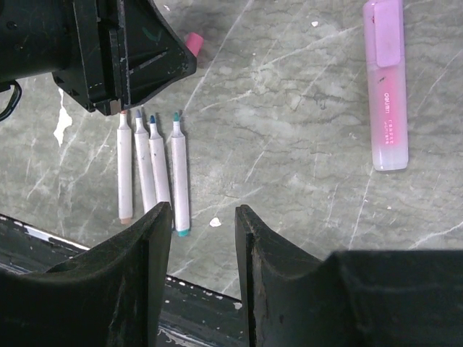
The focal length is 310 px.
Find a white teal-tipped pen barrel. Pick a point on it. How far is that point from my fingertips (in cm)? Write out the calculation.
Where the fingertips would meet: pixel (203, 211), depth ~ 14.9 cm
White teal-tipped pen barrel: pixel (179, 140), depth ~ 27.2 cm
Ahead = object depth - fingertip depth = 27.2 - 14.9 = 12.3 cm
Right of the fingertips ~ -2.6 cm
Down from the fingertips ~ -4.6 cm
Distance = sqrt(ahead**2 + right**2 + down**2) = sqrt(12.3**2 + (-2.6)**2 + (-4.6)**2) = 13.4 cm
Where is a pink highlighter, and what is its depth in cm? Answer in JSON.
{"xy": [387, 121], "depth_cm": 21.9}
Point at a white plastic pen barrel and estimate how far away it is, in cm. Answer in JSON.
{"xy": [142, 146], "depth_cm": 28.1}
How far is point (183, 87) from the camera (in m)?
0.265
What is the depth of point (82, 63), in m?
0.157
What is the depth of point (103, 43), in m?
0.166
